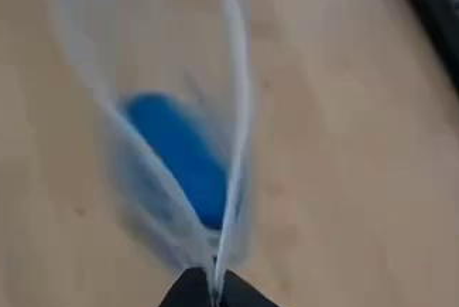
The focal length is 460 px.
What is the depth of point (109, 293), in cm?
29.8
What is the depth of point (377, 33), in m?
0.39
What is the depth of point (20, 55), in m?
0.34
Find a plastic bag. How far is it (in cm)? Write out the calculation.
Pixel: (147, 13)
Opposite edges: (102, 130), (251, 103)
Apparent span = √((251 − 102)² + (130 − 103)²) = 151 px
Physical span ≈ 11.6 cm
Depth = focal length × physical span / apparent span = 460 × 11.6 / 151 = 35.3 cm
